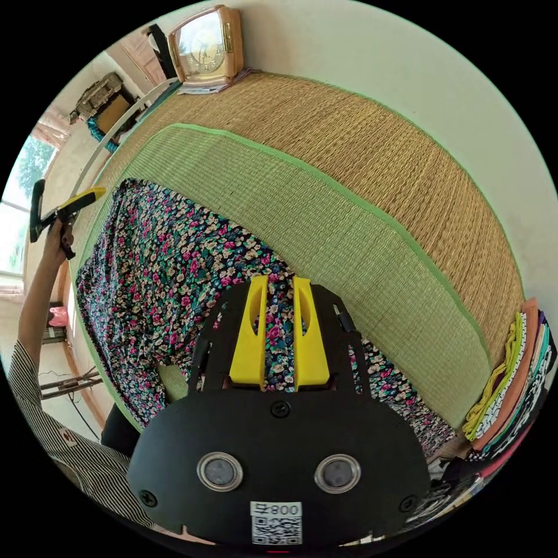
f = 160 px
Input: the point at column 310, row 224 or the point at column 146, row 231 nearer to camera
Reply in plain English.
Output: Of the point at column 146, row 231 and the point at column 310, row 224, the one nearer the lens is the point at column 310, row 224.
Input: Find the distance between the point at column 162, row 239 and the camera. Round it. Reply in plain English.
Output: The estimated depth of the point at column 162, row 239 from the camera is 8in.
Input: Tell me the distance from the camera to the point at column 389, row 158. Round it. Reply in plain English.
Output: Measured from the camera, the point at column 389, row 158 is 6in away.
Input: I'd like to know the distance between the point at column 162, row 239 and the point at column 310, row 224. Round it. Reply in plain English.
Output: As the crow flies, the point at column 162, row 239 to the point at column 310, row 224 is 8in.
